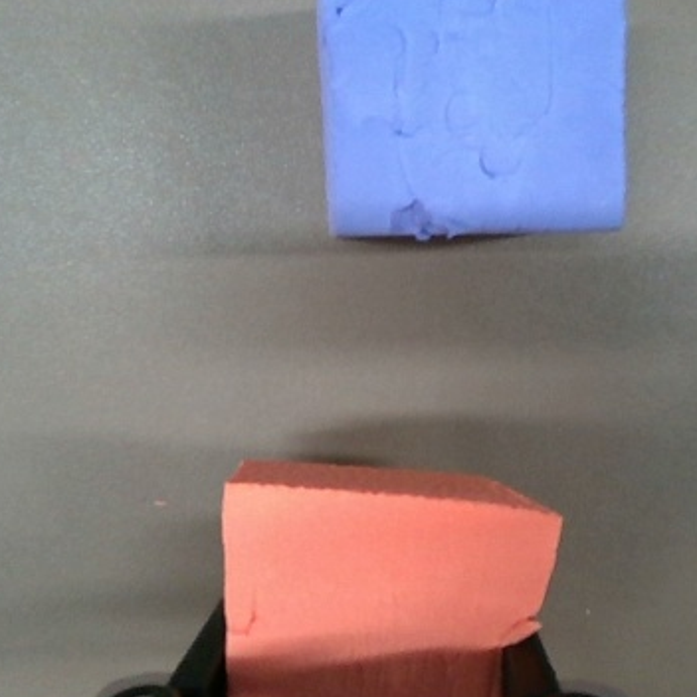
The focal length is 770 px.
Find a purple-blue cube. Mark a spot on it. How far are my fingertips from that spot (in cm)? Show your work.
Where the fingertips would meet: pixel (373, 668), depth ≈ 16.4 cm
Purple-blue cube: pixel (470, 78), depth ≈ 15.3 cm
Ahead = object depth - fingertip depth = 15.3 - 16.4 = -1.1 cm
Right of the fingertips ≈ 2.0 cm
Down from the fingertips ≈ -12.3 cm
Straight-line distance = √(ahead² + right² + down²) = √((-1.1)² + 2.0² + (-12.3)²) = 12.5 cm
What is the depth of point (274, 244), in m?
0.209
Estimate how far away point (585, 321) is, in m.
0.224
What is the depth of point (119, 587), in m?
0.220
